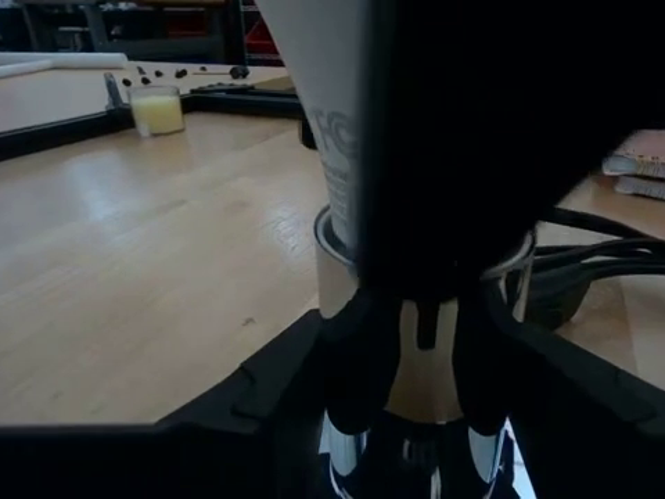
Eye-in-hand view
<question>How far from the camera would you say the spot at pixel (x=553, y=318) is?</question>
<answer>16.6 cm</answer>
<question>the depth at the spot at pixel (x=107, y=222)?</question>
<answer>27.6 cm</answer>
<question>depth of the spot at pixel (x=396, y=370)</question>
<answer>8.5 cm</answer>
